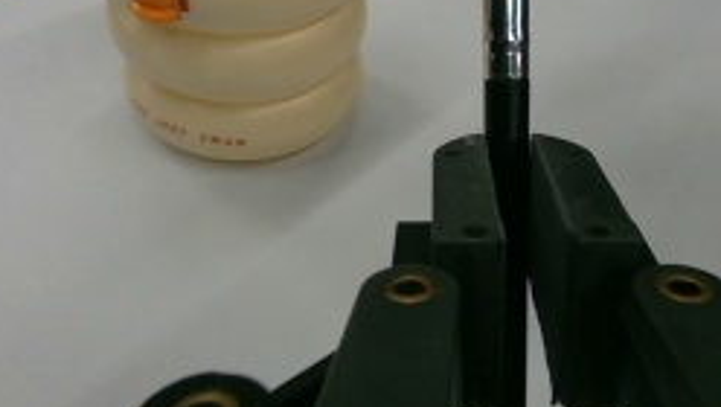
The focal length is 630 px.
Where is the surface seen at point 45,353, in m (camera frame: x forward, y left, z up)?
(0.226, 0.100, -0.048)

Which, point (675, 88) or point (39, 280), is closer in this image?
point (39, 280)

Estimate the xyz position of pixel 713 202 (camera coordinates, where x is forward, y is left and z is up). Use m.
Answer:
(0.279, -0.167, 0.000)

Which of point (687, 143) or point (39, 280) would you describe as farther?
point (687, 143)

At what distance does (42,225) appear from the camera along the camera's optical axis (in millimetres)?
260

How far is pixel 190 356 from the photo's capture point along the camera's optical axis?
0.23 meters

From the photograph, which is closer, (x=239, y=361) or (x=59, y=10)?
(x=239, y=361)

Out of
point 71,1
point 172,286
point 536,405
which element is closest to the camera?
point 536,405

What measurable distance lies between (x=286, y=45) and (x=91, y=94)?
0.12m

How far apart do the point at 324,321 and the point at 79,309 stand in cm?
8.3

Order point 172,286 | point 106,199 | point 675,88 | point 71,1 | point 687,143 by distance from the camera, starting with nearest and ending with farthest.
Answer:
point 172,286 < point 106,199 < point 687,143 < point 675,88 < point 71,1

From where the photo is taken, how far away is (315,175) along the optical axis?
0.28m

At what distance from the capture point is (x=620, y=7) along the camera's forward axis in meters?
0.38

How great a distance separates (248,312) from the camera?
0.779ft

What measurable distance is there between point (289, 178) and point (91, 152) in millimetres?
83

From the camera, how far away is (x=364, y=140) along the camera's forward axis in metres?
0.30

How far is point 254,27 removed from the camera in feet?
0.73

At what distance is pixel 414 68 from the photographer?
33.2 centimetres

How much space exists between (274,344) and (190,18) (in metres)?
0.12

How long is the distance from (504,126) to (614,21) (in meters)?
0.33

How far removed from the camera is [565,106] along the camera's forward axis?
31.8 cm

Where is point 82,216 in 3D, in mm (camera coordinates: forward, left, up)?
(263, 105, -4)

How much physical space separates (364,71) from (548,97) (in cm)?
9.8
